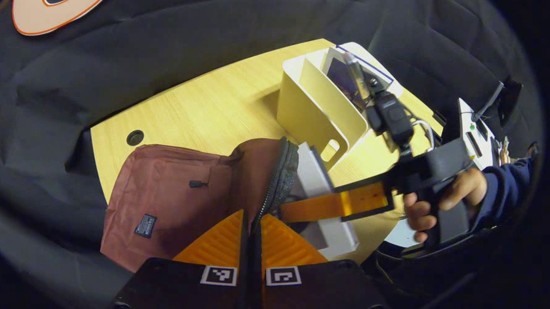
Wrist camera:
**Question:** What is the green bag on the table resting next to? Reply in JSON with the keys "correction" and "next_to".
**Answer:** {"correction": "The bag on the table is maroon, not green.", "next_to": "a pale, open-topped holder"}

**Question:** What's farther from the viewpoint: the maroon schoolbag located at column 168, row 196 or the wooden table located at column 217, row 107? Format: JSON
**Answer:** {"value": "wooden table"}

**Question:** Can you tell how far the spot at column 111, row 216 is from the camera, in meters? Format: JSON
**Answer:** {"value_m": 0.253}

**Question:** Give the depth of the spot at column 137, row 187 relative to the camera. Answer in meters. Format: JSON
**Answer:** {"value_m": 0.305}

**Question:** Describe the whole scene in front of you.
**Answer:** I'm looking down at a light wooden table surrounded by dark fabric, with a maroon bag lying on it and a pale open-topped holder behind. My orange fingers with black-and-white markers are at the bottom of the view, close to the bag's open edge. On the right, a person's hand is holding another black and orange gripper that reaches towards the bag.

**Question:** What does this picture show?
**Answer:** It shows a maroon bag on a light wooden table, with my orange-fingered gripper and another hand-held gripper working around its opening.

**Question:** distance from camera to the spot at column 115, row 85, in meters? Format: JSON
**Answer:** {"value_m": 0.373}

